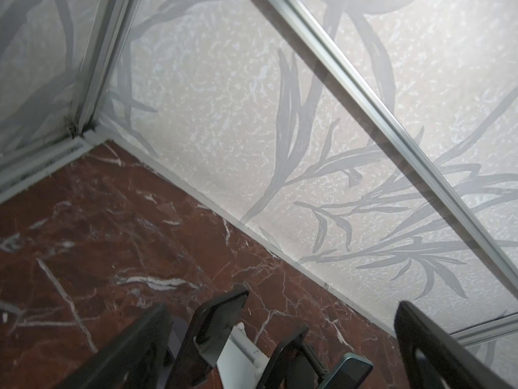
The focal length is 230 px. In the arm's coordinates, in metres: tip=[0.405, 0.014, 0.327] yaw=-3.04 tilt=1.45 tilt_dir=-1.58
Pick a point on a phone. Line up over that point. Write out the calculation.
Phone: pixel (352, 369)
Where the gripper would land: below the picture
Gap right in the picture ≈ 0.304 m
Gap up in the picture ≈ 0.081 m
Picture right, in the arm's axes = (cos(yaw), sin(yaw)) = (cos(-3.04), sin(-3.04)) = (-0.995, -0.101)
Picture up, in the arm's axes = (-sin(yaw), cos(yaw)) = (0.101, -0.995)
Move = gap right * picture right + gap up * picture up = 0.304 * (-0.995, -0.101) + 0.081 * (0.101, -0.995) = (-0.294, -0.111) m
Goal = tip + move = (0.405, 0.014) + (-0.294, -0.111) = (0.111, -0.097) m
Length of the move = sqrt((-0.294)^2 + (-0.111)^2) = 0.314 m
Lined up already (within 0.02 m)? 0.314 >= 0.02, so no
